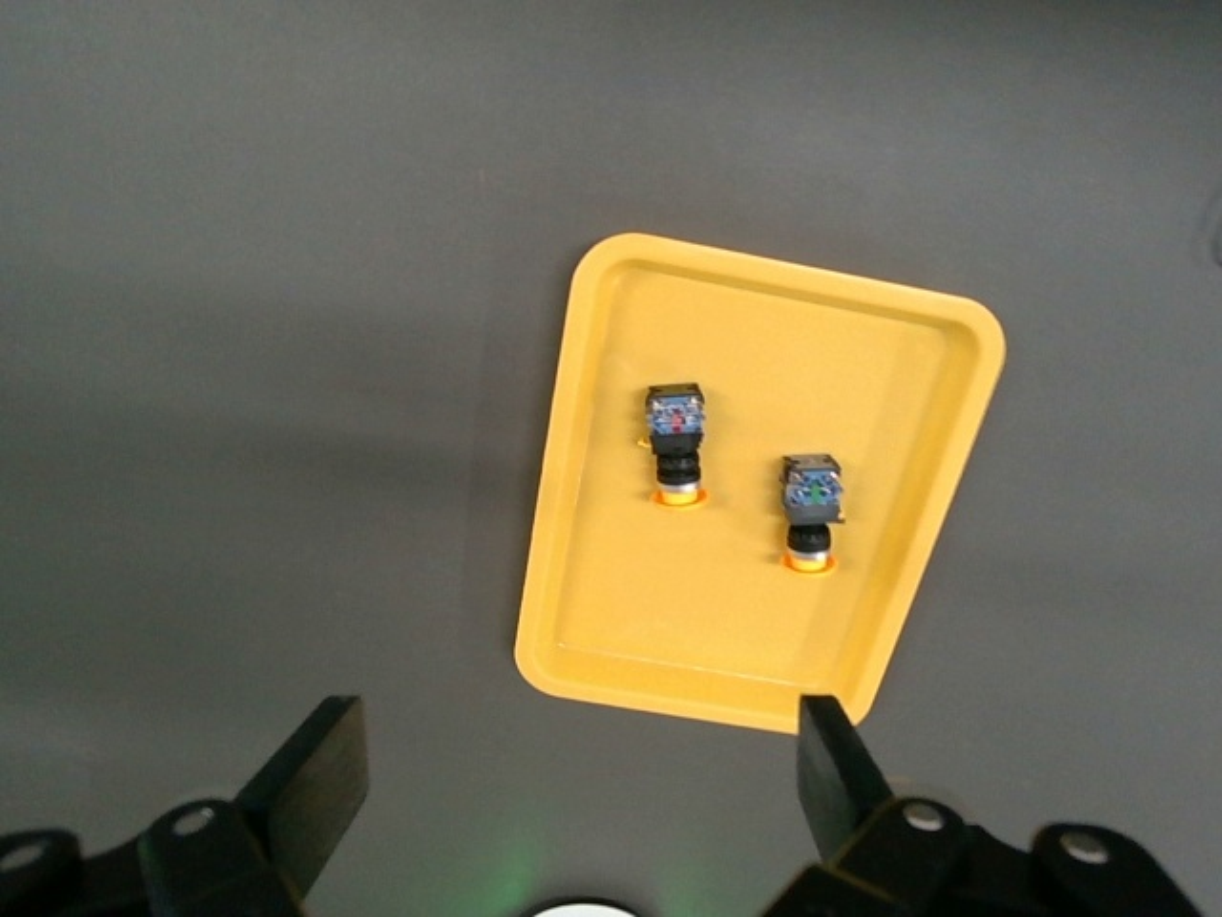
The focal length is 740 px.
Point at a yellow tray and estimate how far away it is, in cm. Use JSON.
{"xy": [764, 610], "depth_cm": 54.5}
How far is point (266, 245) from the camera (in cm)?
45.8
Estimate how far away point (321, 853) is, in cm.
13.0
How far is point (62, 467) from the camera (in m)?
0.51
